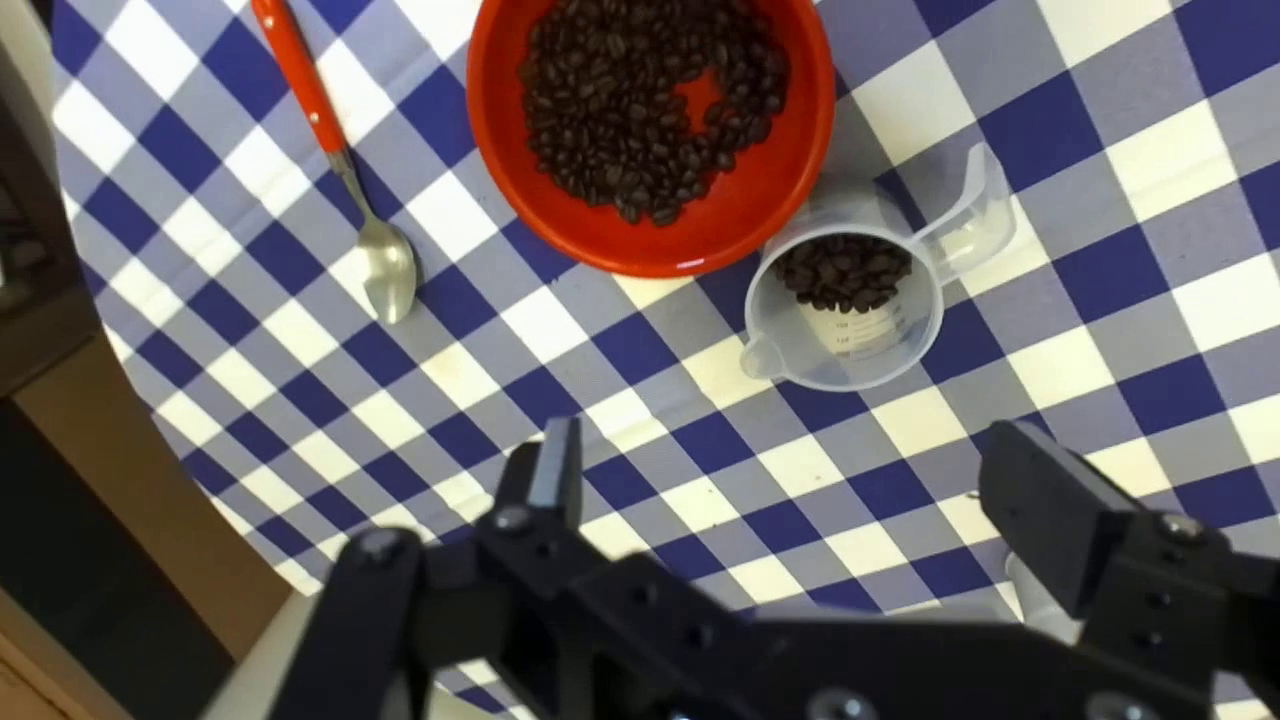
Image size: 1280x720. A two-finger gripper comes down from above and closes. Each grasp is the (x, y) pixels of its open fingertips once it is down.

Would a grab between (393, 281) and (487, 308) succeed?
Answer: No

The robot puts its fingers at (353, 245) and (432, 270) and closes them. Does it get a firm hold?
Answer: Yes

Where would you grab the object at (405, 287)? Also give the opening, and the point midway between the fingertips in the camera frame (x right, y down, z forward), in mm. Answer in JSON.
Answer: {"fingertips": [[348, 251], [438, 278]], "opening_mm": 61, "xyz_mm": [-157, -61, 470]}

